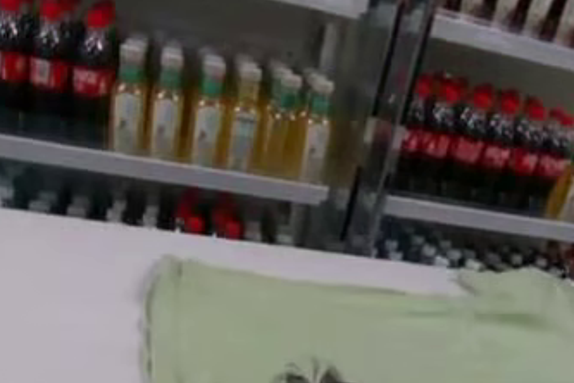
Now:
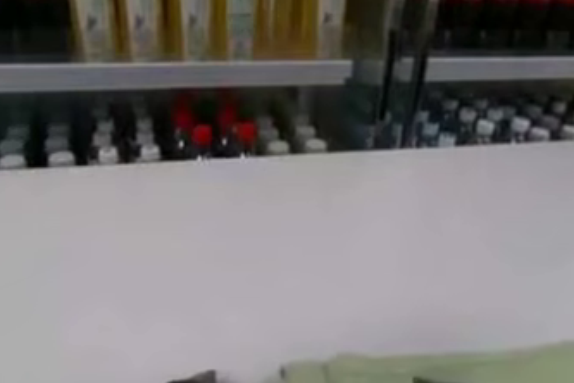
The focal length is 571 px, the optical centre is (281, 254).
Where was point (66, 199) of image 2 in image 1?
[56, 232]
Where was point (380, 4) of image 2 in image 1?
[352, 144]
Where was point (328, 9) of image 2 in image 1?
[313, 144]
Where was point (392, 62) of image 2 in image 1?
[356, 194]
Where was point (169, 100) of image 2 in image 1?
[177, 195]
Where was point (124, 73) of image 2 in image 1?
[143, 166]
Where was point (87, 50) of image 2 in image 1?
[115, 144]
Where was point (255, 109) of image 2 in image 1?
[246, 214]
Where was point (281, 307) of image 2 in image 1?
[167, 315]
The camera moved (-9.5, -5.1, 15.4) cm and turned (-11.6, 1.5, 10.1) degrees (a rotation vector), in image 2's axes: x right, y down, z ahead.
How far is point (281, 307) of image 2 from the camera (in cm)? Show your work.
In image 1: (167, 315)
Lens distortion: small
With the camera's turn undone = (167, 315) rotated by (11.6, -1.5, -10.1) degrees = (154, 220)
Disparity in x = 154 - 281 = -127 px
Pixels from centre = 154 - 281 = -127 px
Depth = (focal length * move right - pixels from centre * move ahead) / disparity = (571 * (-9.5) - (-127) * 15.4) / (-127) = (-5424.5 - (-1955.8)) / (-127) = -3468.7 / (-127) = 27.3 cm
